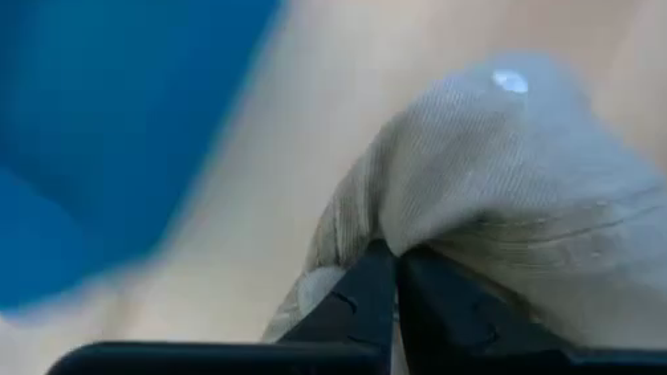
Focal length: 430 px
The extra depth of pixel <188, 94> over pixel <621, 207> is 13.0 cm.
Measured from the camera, pixel <491, 308> is 6.8 cm away.
Pixel <285, 202> sits 20.8 cm from the camera.
The distance from the camera to pixel <402, 81> is 19.9 cm.
